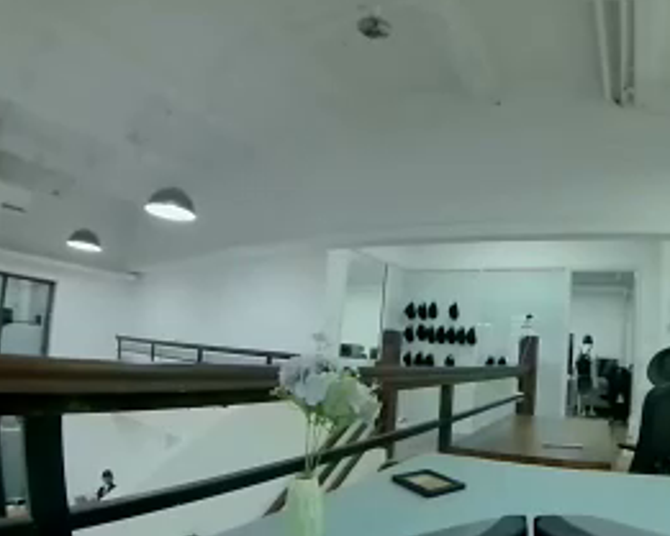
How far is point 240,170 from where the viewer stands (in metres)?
5.271

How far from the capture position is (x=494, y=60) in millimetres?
3036

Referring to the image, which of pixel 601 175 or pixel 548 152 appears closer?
pixel 601 175

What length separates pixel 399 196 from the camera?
375.0 centimetres

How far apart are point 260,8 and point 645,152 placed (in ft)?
10.698

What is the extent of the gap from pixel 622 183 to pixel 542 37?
1344 millimetres

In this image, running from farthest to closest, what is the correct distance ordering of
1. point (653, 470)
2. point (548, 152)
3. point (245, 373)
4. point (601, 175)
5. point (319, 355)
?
1. point (548, 152)
2. point (601, 175)
3. point (653, 470)
4. point (245, 373)
5. point (319, 355)

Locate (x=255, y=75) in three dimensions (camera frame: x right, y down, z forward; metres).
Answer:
(-0.831, -1.772, 3.811)

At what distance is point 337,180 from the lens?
4.240 metres

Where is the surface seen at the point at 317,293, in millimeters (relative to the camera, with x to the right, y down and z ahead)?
(-202, 280, 4548)

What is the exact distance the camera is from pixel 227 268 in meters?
5.465

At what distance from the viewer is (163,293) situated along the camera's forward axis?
619.5 centimetres

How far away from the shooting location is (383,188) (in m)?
3.877

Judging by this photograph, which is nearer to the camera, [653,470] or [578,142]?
[653,470]

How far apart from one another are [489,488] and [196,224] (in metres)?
5.371

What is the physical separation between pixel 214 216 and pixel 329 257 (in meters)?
1.790

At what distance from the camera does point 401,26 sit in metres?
2.939

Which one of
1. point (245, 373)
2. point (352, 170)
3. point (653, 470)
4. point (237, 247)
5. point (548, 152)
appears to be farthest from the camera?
point (237, 247)

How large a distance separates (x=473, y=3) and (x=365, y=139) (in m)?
1.805

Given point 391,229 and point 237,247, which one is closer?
point 391,229

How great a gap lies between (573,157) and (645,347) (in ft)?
7.666

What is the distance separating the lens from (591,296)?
4.114 metres

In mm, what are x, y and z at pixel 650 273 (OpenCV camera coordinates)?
(3452, -57, 3374)
